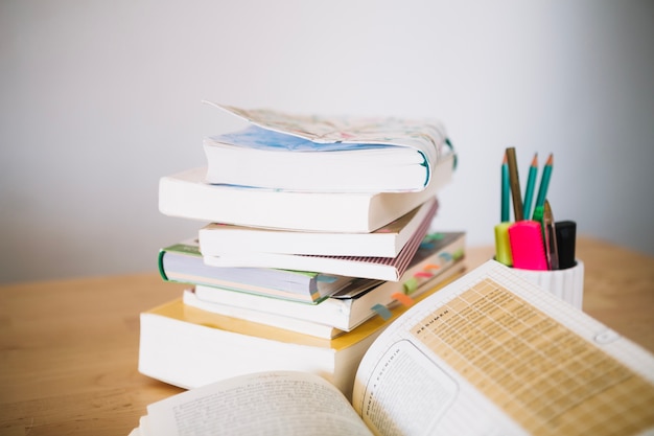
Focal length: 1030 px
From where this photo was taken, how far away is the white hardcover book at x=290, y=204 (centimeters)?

80.2 cm.

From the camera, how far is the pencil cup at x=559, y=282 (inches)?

33.8 in.

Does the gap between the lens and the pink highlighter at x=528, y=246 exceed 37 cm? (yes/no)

Yes.

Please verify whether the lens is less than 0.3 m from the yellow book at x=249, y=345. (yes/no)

No.

